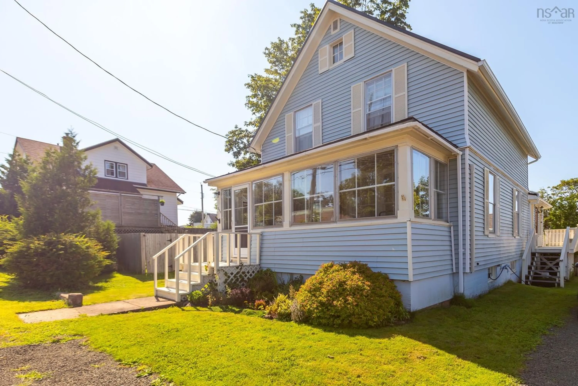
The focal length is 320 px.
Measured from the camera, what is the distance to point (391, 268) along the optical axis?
6.41 m

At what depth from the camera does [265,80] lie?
21.2 meters

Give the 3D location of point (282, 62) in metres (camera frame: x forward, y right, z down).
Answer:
(21.86, -0.45, -8.90)

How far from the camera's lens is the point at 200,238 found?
27.6ft

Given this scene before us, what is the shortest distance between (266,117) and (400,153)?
297 inches

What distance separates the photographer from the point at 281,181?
9055mm

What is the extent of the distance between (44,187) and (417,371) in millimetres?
11633

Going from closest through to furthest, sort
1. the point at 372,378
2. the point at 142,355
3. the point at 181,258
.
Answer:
the point at 372,378
the point at 142,355
the point at 181,258

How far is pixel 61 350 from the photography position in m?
4.68

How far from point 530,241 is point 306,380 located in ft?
43.8

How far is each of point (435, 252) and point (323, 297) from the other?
2.93m

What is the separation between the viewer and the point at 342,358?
421 cm

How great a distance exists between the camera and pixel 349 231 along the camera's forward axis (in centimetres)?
720

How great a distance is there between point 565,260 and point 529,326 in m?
8.75

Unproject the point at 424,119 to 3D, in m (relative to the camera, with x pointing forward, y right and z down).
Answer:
(8.60, 3.64, -1.98)

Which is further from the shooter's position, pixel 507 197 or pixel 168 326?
pixel 507 197

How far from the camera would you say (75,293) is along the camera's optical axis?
25.2ft

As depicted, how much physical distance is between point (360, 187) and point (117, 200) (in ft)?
46.7

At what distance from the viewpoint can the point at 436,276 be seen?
707 centimetres

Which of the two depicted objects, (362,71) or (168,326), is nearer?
(168,326)

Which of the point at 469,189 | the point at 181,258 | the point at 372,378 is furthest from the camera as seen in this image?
the point at 181,258

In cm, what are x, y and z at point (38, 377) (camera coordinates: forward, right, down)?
(379, -297, 217)
